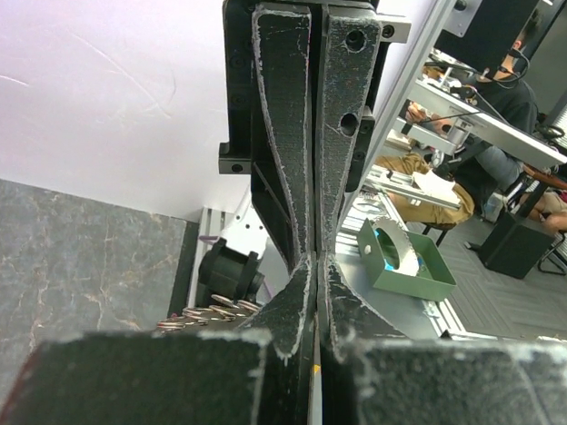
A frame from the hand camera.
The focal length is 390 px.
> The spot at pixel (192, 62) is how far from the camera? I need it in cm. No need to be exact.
72 cm or so.
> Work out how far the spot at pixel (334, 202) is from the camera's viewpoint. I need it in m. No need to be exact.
The spot at pixel (334, 202) sits about 0.16 m away.
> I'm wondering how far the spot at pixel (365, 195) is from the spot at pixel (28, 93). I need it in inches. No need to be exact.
They're about 35 in apart.
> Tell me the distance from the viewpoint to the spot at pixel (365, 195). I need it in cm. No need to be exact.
The camera is 124 cm from the spot at pixel (365, 195).
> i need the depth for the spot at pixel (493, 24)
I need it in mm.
About 793 mm from the camera.
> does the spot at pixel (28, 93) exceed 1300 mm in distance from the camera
nope
